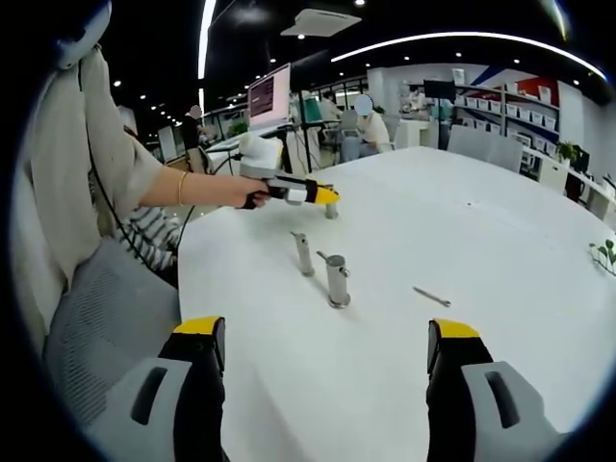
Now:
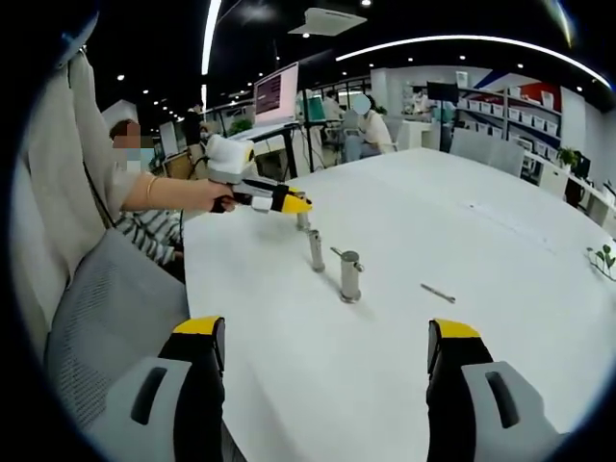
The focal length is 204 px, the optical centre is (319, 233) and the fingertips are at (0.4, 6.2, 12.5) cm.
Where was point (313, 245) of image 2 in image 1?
[300, 249]
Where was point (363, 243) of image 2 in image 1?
[355, 245]
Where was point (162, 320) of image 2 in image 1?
[156, 325]
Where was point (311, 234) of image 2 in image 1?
[298, 237]
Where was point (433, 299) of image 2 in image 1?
[426, 303]
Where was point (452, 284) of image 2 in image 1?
[448, 285]
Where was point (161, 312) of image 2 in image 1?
[155, 318]
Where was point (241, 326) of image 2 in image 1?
[240, 327]
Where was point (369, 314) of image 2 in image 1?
[359, 318]
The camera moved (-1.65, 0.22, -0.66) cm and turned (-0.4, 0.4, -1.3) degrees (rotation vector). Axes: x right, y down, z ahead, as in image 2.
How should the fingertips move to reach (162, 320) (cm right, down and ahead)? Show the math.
Same point in image 1: (156, 325)
Lens distortion: too large to triangulate
Estimated depth ≈ 20.3 cm
Right of the camera ≈ -22.2 cm
Down from the camera ≈ 12.2 cm
Offset = (right, down, depth) - fingertips = (-22.2, 12.2, 20.3) - (0.4, 6.2, 12.5) = (-22.6, 6.0, 7.8) cm
Between the fingers? no
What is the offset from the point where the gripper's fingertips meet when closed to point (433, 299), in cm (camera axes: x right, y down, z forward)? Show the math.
Same point in image 1: (426, 303)
Lens distortion: too large to triangulate
Estimated depth ≈ 21.5 cm
Right of the camera ≈ 14.0 cm
Down from the camera ≈ 8.2 cm
Offset = (right, down, depth) - fingertips = (14.0, 8.2, 21.5) - (0.4, 6.2, 12.5) = (13.6, 2.0, 9.0) cm
Between the fingers? no
